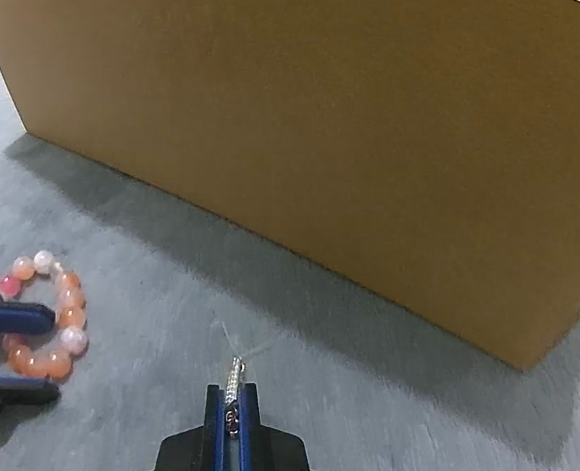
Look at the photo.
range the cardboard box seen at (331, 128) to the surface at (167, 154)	80 millimetres
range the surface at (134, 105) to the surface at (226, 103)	49 millimetres
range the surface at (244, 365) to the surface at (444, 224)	72 millimetres
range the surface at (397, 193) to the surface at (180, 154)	86 millimetres
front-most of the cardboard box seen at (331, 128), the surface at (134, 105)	the cardboard box seen at (331, 128)
